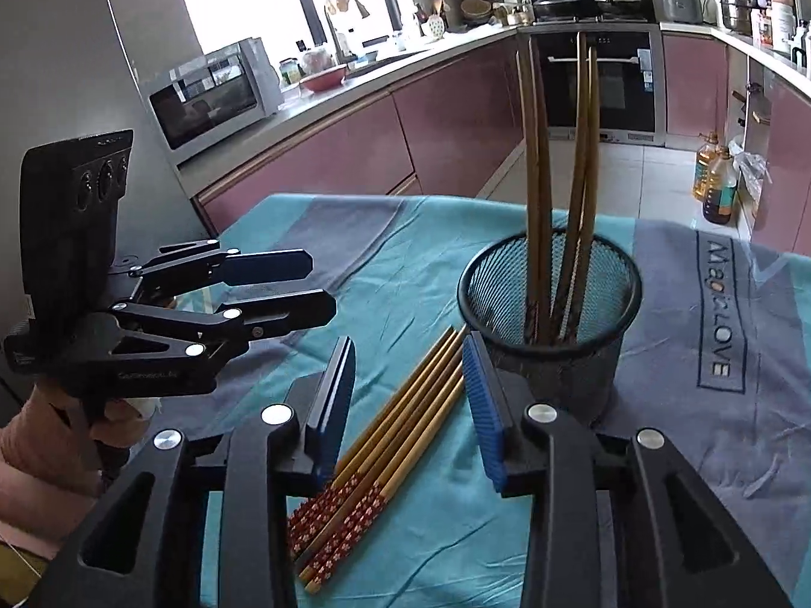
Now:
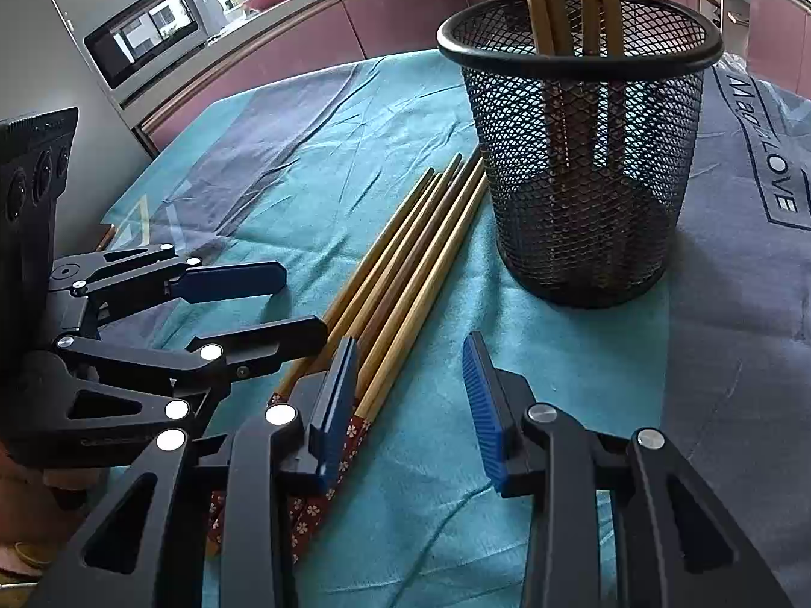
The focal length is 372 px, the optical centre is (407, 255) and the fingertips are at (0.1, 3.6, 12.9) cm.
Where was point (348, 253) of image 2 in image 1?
[385, 383]
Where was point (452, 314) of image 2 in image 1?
[448, 439]
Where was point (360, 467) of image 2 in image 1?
[377, 527]
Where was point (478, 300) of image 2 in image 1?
[467, 432]
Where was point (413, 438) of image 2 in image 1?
[414, 511]
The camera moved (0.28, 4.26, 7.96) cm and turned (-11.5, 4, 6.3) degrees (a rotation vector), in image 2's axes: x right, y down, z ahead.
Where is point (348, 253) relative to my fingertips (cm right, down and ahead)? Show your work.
In image 1: (385, 383)
Lens distortion: too large to triangulate
Estimated depth ≈ 18.4 cm
Right of the camera = (x - centre x) * depth / focal length = (348 - 407) * 18.4 / 372 = -2.9 cm
Down from the camera = (y - centre y) * depth / focal length = (253 - 255) * 18.4 / 372 = -0.1 cm
Offset = (right, down, depth) - fingertips = (-2.9, -0.1, 18.4) - (0.1, 3.6, 12.9) = (-3.0, -3.7, 5.5) cm
Between the fingers? no
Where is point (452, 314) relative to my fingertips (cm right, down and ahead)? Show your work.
In image 1: (448, 439)
Lens distortion: too large to triangulate
Estimated depth ≈ 14.4 cm
Right of the camera = (x - centre x) * depth / focal length = (452 - 407) * 14.4 / 372 = 1.7 cm
Down from the camera = (y - centre y) * depth / focal length = (314 - 255) * 14.4 / 372 = 2.3 cm
Offset = (right, down, depth) - fingertips = (1.7, 2.3, 14.4) - (0.1, 3.6, 12.9) = (1.6, -1.3, 1.5) cm
Between the fingers? no
